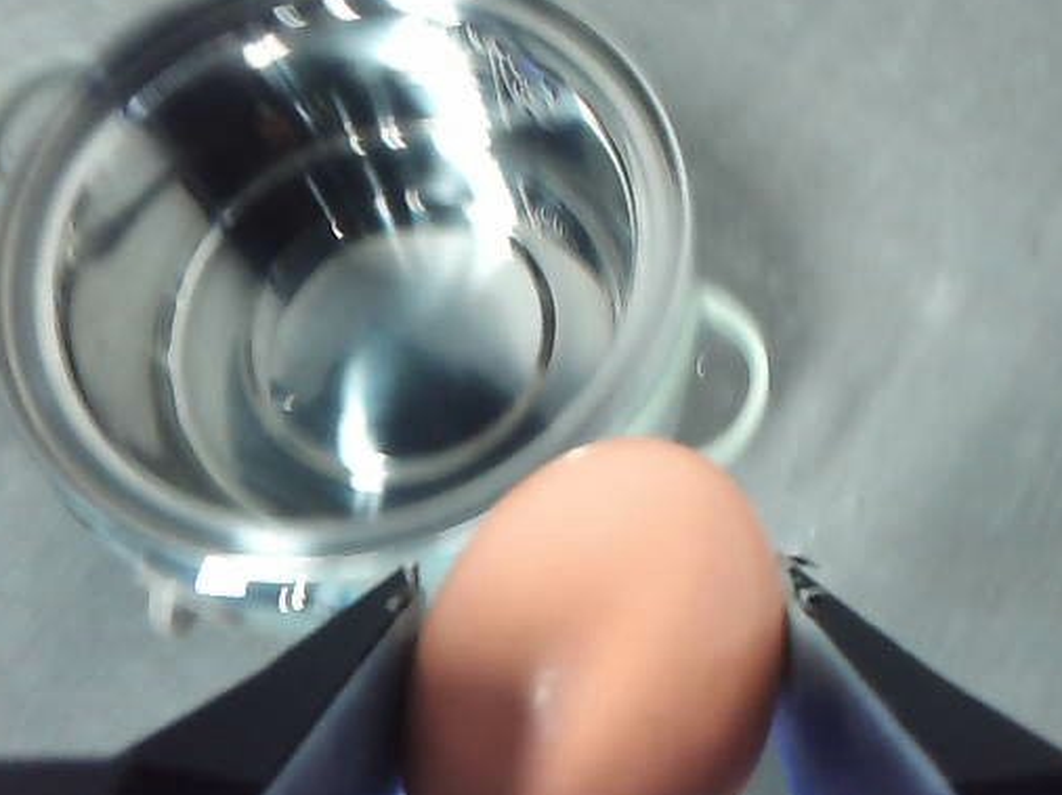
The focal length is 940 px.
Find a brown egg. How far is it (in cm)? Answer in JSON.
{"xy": [601, 653], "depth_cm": 9.8}
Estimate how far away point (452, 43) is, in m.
0.35
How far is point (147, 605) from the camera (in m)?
0.41
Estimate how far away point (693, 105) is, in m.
0.48
